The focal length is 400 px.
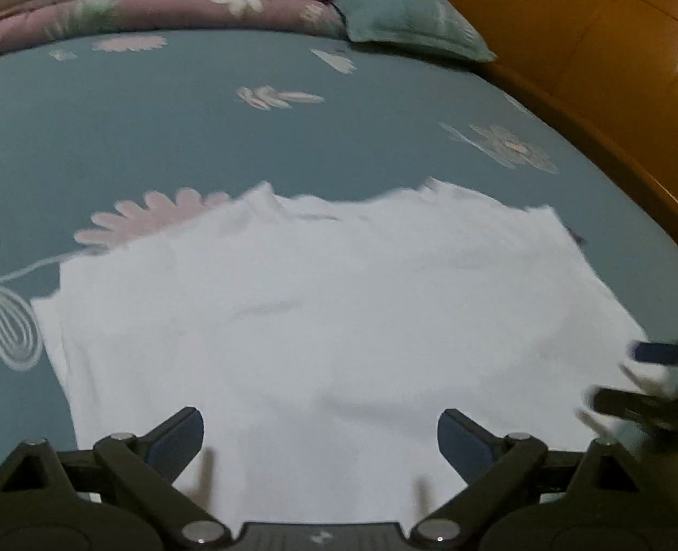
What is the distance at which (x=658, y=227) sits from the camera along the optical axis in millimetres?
536

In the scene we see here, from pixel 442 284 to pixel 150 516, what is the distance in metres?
0.220

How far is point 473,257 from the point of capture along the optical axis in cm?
27.9

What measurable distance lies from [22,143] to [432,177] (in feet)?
1.227

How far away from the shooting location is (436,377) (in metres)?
0.199

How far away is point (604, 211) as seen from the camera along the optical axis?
0.467m

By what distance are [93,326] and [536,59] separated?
110.2cm

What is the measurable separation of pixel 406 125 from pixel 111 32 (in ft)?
1.684

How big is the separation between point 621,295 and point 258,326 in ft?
1.175

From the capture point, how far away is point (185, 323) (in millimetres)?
176

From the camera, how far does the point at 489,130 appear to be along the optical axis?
0.520 meters

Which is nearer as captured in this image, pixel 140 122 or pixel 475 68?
pixel 140 122

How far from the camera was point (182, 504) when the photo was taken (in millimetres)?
63

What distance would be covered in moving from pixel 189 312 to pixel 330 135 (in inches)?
9.47

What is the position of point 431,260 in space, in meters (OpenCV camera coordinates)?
(0.062, -0.010, 0.262)

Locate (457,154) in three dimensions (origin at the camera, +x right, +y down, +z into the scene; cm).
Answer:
(13.3, -13.8, 42.1)

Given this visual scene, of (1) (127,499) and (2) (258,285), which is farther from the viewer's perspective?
(2) (258,285)

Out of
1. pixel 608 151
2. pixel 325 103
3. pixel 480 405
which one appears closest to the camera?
pixel 480 405

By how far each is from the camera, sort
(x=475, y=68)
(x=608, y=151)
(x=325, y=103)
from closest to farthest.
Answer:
(x=325, y=103), (x=608, y=151), (x=475, y=68)

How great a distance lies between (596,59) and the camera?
0.693 metres

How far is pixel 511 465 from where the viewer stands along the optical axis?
3.11 inches

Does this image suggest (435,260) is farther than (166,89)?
No

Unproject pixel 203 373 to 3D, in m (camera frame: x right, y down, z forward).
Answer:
(-0.060, 0.042, 0.163)
